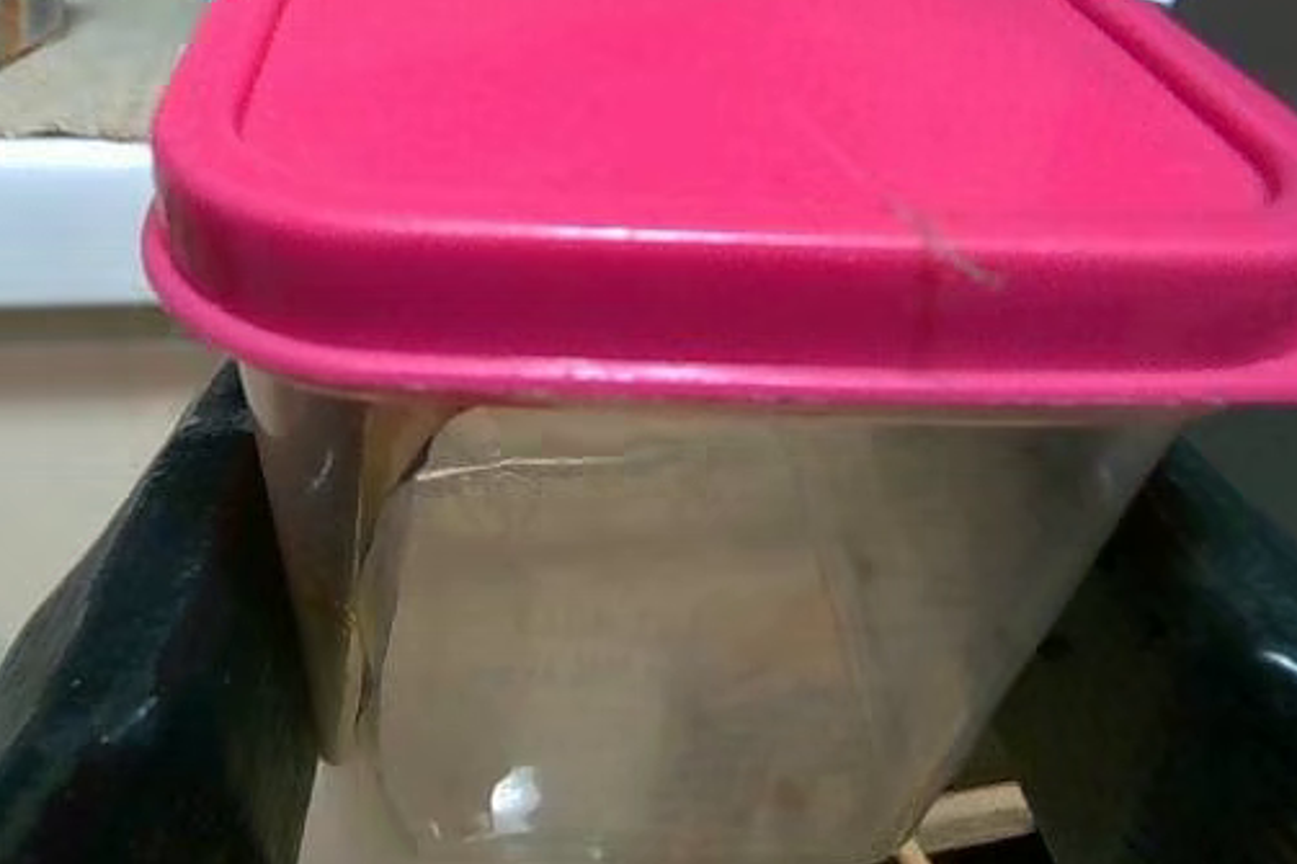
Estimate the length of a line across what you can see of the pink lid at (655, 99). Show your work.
Physical size ≈ 6.6 cm
Edge pixels: (171, 91), (1282, 110)
Size in the image = √((1282 - 171)² + (110 - 91)²) = 1111 px
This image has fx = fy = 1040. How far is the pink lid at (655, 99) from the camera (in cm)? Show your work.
Distance = focal length · physical size / size in the image = 1040 · 6.6 / 1111 = 6.2 cm
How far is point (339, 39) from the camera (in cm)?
6.6
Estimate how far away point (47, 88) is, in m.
0.250
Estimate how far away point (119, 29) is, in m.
0.308
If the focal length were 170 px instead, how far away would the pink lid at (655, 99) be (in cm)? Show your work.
Distance = focal length · physical size / size in the image = 170 · 6.6 / 1111 = 1.0 cm
